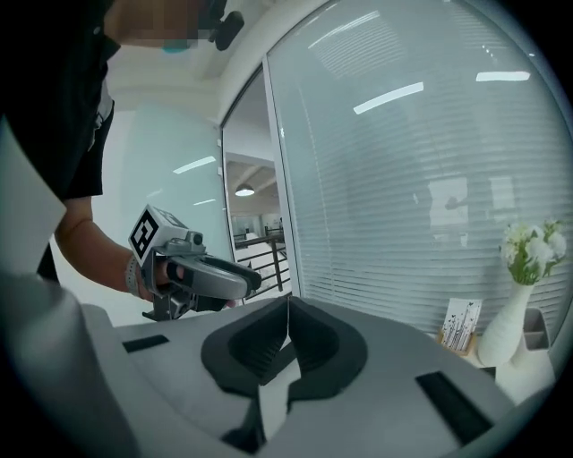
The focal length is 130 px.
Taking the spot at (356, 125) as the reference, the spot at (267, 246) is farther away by one hundred seventy centimetres.
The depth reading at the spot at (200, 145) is one hundred ten centimetres.
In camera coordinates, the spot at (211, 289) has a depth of thirteen centimetres.
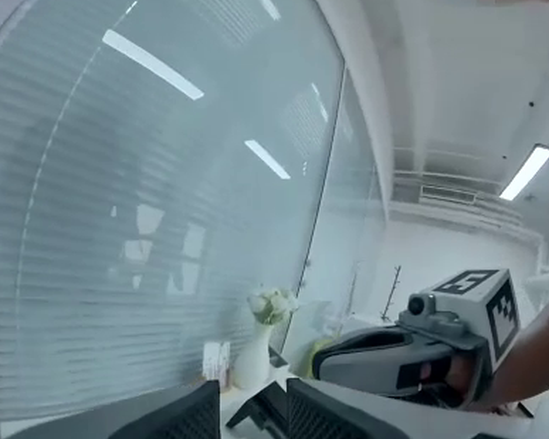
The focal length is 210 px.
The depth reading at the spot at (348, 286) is one hundred eighty centimetres.
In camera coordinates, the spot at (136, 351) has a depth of thirty-four centimetres.
